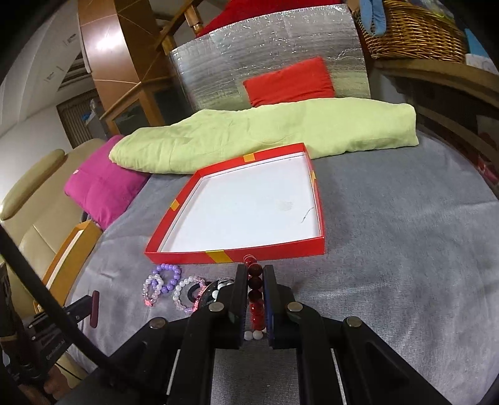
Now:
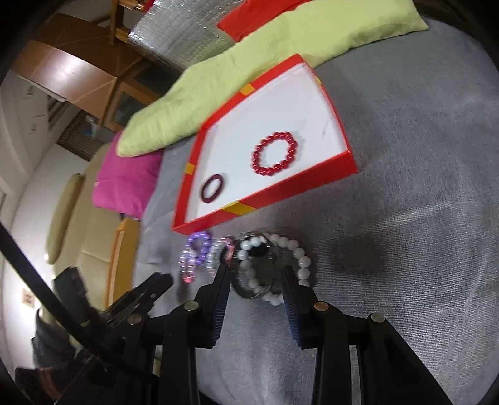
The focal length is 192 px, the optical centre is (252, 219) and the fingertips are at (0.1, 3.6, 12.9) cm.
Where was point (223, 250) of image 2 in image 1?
[192, 287]
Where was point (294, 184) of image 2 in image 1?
[271, 251]
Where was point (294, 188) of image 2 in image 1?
[270, 254]
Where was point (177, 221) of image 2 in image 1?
[150, 247]
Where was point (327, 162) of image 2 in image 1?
[301, 241]
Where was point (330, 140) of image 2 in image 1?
[307, 225]
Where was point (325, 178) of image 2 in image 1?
[297, 253]
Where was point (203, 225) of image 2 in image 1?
[177, 259]
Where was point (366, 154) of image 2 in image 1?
[333, 242]
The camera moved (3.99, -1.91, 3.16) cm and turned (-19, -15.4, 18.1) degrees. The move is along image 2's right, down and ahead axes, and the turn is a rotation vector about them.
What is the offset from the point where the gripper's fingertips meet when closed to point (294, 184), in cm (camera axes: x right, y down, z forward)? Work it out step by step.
In image 1: (271, 251)
Lens distortion: small
Corrected for the turn = (271, 251) rotated by (19, 15.4, -18.1) degrees = (325, 171)
Shift in x = 325 - 294 = 31 px
Pixels from centre = 325 - 252 = 73 px
Depth = (focal length * move right - pixels from centre * move ahead) / shift = (192 * 3.99 - 73 * 3.16) / 31 = (766.08 - 230.68) / 31 = 535.4 / 31 = 17.3 cm
Right of the camera = (x - centre x) * depth / focal length = (294 - 252) * 17.3 / 192 = 3.8 cm
Down from the camera = (y - centre y) * depth / focal length = (184 - 219) * 17.3 / 192 = -3.2 cm
From the fingertips = (right, down, depth) - fingertips = (3.8, -3.2, 17.3) - (0.1, 3.6, 12.9) = (3.7, -6.8, 4.4) cm
If I closed now, would that point be between the fingertips? no
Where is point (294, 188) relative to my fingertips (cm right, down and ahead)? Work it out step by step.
In image 1: (270, 254)
Lens distortion: small
Corrected for the turn = (270, 254) rotated by (19, 15.4, -18.1) degrees = (325, 174)
Shift in x = 325 - 294 = 31 px
Pixels from centre = 325 - 252 = 73 px
Depth = (focal length * move right - pixels from centre * move ahead) / shift = (192 * 3.99 - 73 * 3.16) / 31 = (766.08 - 230.68) / 31 = 535.4 / 31 = 17.3 cm
Right of the camera ≈ 3.9 cm
Down from the camera ≈ -2.9 cm
From the fingertips = (right, down, depth) - fingertips = (3.9, -2.9, 17.3) - (0.1, 3.6, 12.9) = (3.8, -6.5, 4.4) cm
If I closed now, would that point be between the fingertips? no
